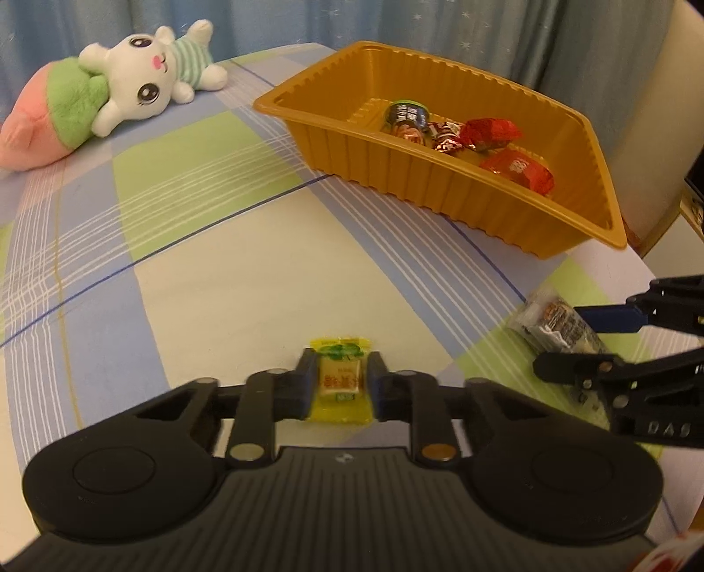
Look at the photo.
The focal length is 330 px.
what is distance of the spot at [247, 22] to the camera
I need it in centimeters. About 46.4 centimeters
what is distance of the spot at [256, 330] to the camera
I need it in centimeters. About 18.0 centimeters
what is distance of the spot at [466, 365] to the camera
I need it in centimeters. About 17.3 centimeters
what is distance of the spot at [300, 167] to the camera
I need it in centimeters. About 26.5 centimeters
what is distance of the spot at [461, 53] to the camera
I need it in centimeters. About 85.8 centimeters
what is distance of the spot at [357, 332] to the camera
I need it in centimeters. About 18.3 centimeters
